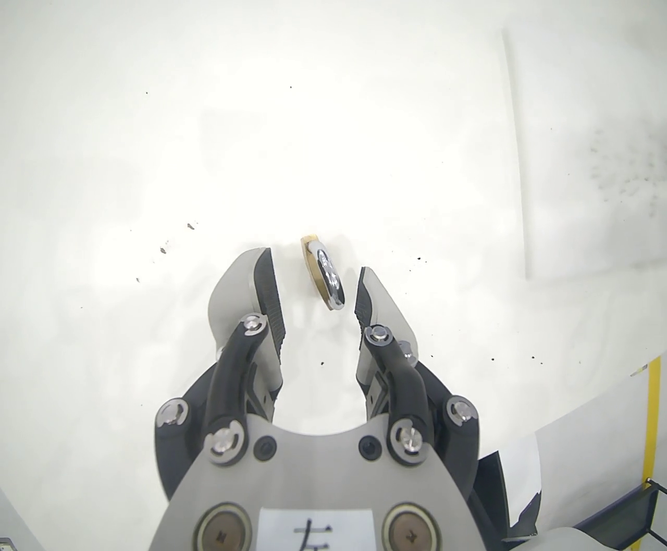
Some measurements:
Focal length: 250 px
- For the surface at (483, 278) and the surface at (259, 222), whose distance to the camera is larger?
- The surface at (483, 278) is further.
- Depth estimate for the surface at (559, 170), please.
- Somewhere near 18.4 centimetres.
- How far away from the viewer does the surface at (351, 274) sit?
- It's 17.7 centimetres away.
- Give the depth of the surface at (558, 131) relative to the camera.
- 18.0 centimetres from the camera.
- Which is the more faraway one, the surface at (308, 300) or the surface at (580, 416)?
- the surface at (580, 416)
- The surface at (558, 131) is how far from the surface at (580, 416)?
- Close to 147.9 centimetres.
